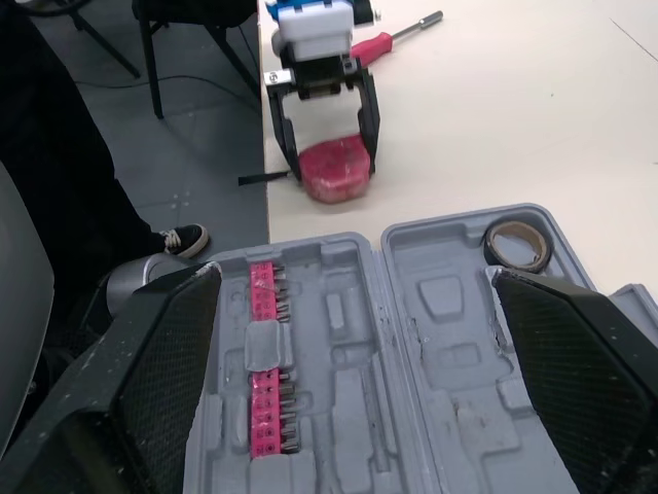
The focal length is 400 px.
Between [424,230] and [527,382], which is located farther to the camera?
[424,230]

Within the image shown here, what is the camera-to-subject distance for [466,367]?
0.233m

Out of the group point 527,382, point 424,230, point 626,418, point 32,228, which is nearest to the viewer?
point 626,418

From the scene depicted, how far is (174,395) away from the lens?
0.070m

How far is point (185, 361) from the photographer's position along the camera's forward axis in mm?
76

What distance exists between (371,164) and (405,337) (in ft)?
0.506

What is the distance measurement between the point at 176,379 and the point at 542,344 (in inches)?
2.82

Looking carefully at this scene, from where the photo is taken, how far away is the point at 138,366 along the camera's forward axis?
0.192 feet

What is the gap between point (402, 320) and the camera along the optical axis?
248mm

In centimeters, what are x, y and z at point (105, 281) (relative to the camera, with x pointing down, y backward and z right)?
(2.8, -36.3, -20.3)

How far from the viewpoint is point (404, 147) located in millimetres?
353

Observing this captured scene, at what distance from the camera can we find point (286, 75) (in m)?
0.322

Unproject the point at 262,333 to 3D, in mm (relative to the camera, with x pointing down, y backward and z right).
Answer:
(52, -250, -41)

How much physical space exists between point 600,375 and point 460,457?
165 millimetres

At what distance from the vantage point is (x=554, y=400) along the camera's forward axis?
77 millimetres

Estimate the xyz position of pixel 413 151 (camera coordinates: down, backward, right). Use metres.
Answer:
(-0.086, -0.350, 0.075)

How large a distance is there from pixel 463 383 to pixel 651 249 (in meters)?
0.168

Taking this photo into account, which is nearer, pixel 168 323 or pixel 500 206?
pixel 168 323

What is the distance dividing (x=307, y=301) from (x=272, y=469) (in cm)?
10.5

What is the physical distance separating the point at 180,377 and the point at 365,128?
11.24 inches

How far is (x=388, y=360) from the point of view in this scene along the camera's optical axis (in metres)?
0.231

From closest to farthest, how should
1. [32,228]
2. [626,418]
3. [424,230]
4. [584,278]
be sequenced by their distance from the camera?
[626,418], [32,228], [584,278], [424,230]

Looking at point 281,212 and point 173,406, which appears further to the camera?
point 281,212
